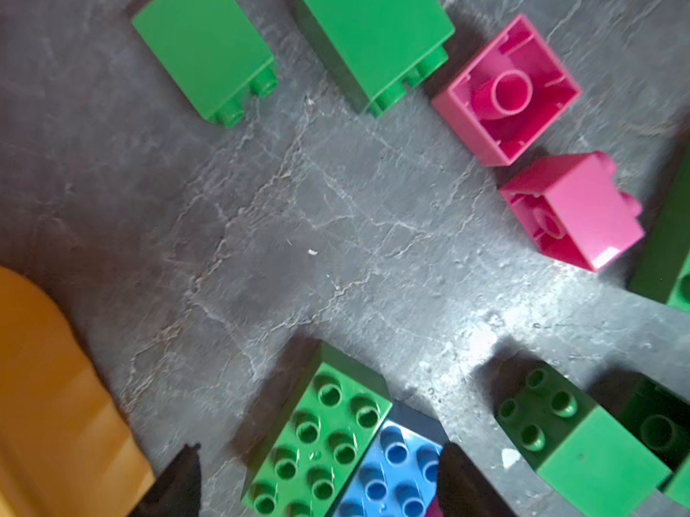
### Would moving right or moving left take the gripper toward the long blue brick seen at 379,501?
Right.

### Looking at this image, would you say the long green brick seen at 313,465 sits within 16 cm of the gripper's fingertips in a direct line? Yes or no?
Yes.

